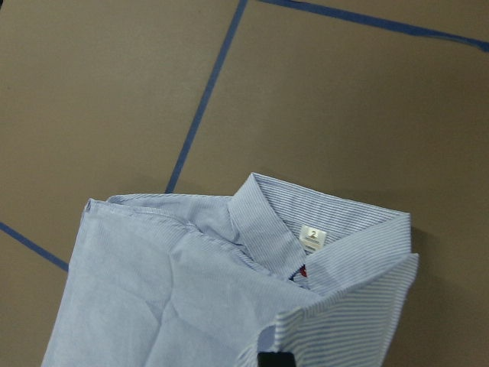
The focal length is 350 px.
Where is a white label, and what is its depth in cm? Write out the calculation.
Position in the image: (311, 237)
Opposite edges: (307, 254), (314, 229)
Apparent span = √((314 - 307)² + (254 - 229)²) = 26 px
Actual span ≈ 2.5 cm
Depth = focal length · actual span / apparent span = 350 · 2.5 / 26 = 33.7 cm
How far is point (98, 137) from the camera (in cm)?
45.8
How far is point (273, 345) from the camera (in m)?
0.181
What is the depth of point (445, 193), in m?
0.323
